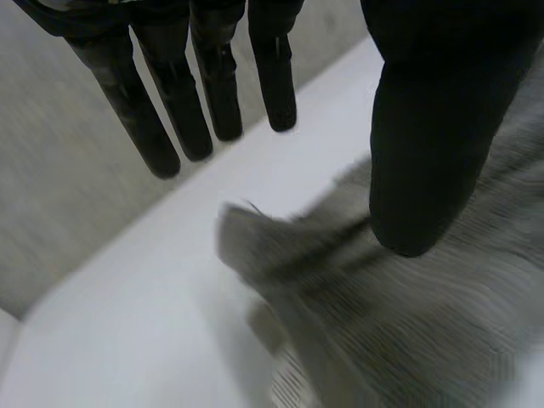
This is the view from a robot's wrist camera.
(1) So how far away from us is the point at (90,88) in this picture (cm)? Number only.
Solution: 51.0
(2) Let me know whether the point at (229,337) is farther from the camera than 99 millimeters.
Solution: yes
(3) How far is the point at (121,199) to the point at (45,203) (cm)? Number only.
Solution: 11.1
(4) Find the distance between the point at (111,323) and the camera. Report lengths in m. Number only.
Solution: 0.356
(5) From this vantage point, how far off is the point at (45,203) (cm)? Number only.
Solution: 52.0
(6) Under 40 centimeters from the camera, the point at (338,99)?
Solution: no
